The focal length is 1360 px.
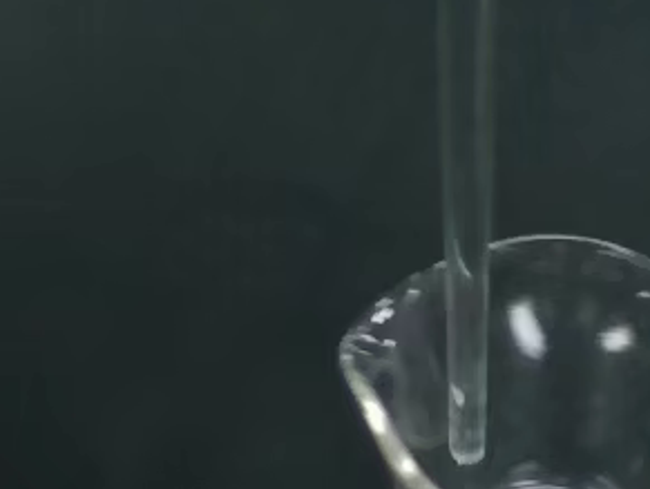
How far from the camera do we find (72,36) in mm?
476

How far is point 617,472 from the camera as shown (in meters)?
0.308

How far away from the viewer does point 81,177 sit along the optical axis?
43.4 cm

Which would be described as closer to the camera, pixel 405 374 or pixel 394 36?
pixel 405 374

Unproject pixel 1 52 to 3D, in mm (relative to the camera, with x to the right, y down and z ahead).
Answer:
(-115, -68, 477)

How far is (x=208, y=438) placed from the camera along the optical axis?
370mm

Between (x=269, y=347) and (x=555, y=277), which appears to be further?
(x=269, y=347)

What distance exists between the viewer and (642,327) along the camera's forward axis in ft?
0.904

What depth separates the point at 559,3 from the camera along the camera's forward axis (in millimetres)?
454

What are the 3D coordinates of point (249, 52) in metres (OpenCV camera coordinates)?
(-0.026, -0.065, 0.460)

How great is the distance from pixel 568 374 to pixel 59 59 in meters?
0.245

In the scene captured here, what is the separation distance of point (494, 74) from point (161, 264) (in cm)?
12.4

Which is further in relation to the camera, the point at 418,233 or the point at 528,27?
the point at 528,27

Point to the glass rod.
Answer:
[465, 63]

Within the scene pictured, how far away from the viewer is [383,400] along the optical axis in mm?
264

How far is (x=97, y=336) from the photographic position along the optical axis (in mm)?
396

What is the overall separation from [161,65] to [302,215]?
0.283 ft
